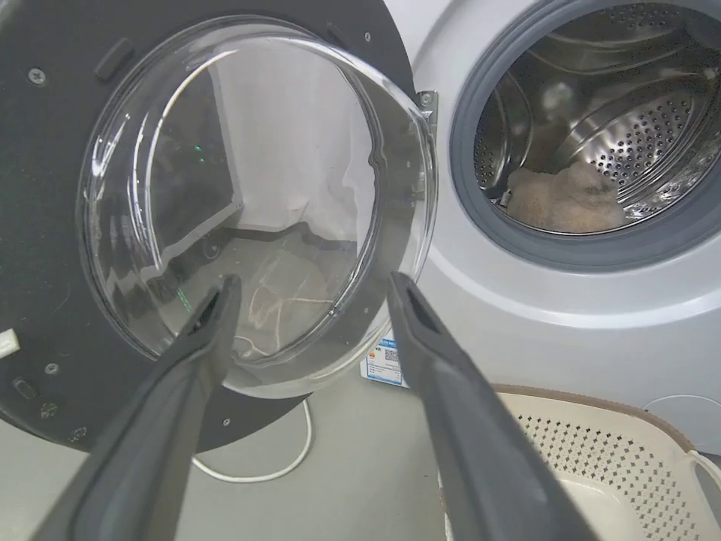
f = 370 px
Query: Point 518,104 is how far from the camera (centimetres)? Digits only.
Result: 77.2
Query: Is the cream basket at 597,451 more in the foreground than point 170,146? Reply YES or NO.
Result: NO
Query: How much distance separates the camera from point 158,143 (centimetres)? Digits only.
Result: 21.2
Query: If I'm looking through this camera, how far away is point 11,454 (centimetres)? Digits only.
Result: 64.4
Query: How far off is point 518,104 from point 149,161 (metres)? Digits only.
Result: 0.770
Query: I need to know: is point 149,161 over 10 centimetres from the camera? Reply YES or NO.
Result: YES
